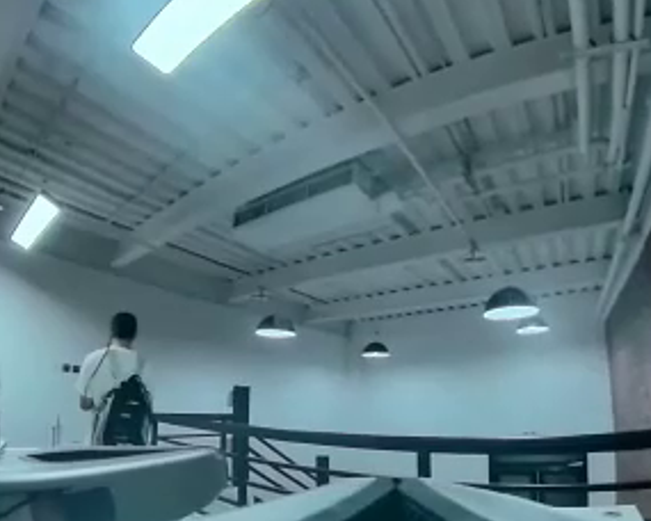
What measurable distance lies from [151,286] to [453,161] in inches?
168.25

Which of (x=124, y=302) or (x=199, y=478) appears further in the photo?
(x=124, y=302)

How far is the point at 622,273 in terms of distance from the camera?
3.071m

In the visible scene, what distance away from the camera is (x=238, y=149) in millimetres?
2767

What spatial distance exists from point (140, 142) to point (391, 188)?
2.041 m

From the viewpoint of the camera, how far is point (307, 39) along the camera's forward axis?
1835 mm

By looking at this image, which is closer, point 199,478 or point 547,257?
point 199,478

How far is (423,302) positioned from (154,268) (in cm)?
409.4

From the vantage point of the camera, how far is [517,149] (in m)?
2.239

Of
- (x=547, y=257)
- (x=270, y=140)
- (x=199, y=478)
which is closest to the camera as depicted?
(x=199, y=478)

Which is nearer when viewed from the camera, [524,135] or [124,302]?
[524,135]

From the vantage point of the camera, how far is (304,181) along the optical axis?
2.906 m

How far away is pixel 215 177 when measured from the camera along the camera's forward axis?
120.54 inches

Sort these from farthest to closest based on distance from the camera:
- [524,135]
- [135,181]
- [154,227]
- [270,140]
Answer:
1. [154,227]
2. [135,181]
3. [270,140]
4. [524,135]

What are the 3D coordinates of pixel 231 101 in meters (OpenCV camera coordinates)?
(-0.646, -1.061, 2.300)

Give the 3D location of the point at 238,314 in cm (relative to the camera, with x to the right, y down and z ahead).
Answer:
(-144.5, 86.1, 573.8)

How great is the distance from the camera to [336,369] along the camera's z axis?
660.9 centimetres

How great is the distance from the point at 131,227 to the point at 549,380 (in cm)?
655.0

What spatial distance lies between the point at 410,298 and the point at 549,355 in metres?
2.640

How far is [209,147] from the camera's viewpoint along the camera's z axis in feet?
9.012

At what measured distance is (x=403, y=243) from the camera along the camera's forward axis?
3.898 metres

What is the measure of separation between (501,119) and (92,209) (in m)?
4.056

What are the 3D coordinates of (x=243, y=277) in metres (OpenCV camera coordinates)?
(-1.292, 0.255, 5.511)
